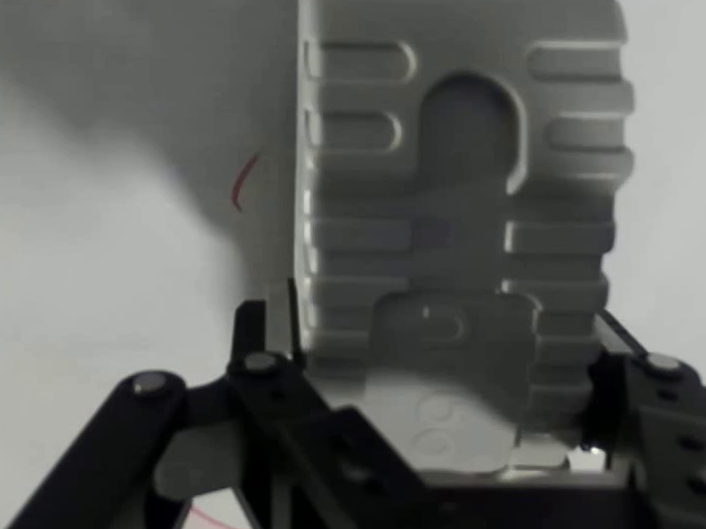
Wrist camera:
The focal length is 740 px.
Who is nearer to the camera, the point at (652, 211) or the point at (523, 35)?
point at (523, 35)
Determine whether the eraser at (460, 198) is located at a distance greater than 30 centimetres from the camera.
No
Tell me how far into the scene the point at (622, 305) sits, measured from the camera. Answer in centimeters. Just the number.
22.1
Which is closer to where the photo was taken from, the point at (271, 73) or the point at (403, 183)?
point at (403, 183)
